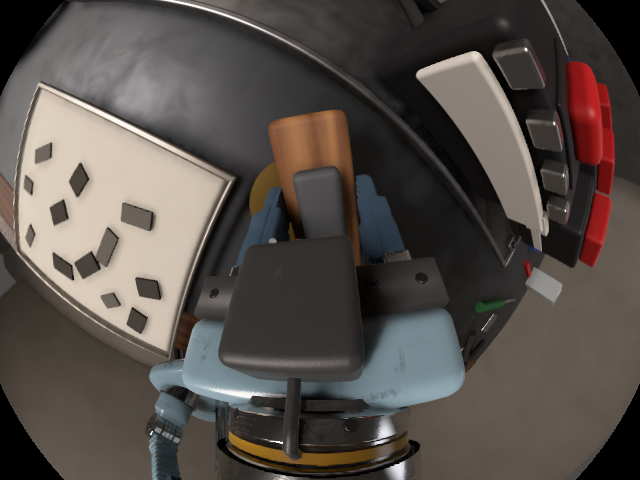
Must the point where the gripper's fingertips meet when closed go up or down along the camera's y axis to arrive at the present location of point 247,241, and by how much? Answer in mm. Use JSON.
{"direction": "down", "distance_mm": 34}

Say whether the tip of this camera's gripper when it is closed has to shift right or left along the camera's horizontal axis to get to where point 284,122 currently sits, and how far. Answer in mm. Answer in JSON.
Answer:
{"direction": "left", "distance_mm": 23}

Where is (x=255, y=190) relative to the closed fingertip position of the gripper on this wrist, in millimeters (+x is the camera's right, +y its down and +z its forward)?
(-56, -9, 16)

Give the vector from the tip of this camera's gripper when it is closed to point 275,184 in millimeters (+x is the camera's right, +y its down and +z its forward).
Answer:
(-39, -15, 19)

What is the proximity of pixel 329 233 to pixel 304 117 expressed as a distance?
7.8 centimetres

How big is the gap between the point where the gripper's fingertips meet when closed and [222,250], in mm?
110

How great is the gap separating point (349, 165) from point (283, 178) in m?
0.044

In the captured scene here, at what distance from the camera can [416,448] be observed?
0.043 meters

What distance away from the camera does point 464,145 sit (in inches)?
5.94

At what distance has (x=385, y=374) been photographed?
0.047m

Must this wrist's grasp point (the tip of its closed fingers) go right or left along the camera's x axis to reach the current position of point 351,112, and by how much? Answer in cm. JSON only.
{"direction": "right", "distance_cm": 2.9}

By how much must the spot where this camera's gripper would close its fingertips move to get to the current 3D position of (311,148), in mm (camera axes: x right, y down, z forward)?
(-6, -24, -33)

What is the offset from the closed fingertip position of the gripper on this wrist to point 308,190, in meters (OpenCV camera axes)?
(-0.008, 0.002, -0.028)

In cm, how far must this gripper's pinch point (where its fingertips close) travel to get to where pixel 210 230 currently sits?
9.5

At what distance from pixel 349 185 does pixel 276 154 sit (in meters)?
0.052

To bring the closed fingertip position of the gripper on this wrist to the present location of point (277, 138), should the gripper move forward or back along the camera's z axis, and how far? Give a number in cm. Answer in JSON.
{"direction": "back", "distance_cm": 3.8}

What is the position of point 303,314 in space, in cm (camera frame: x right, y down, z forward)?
(-0.3, 1.5, 4.2)

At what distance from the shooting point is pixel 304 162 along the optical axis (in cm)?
12.7

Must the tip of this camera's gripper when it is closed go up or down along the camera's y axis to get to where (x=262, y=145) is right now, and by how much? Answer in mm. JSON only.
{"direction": "up", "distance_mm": 49}

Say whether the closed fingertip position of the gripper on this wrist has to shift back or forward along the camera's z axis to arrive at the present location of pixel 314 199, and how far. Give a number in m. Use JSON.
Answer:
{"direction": "back", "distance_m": 0.024}
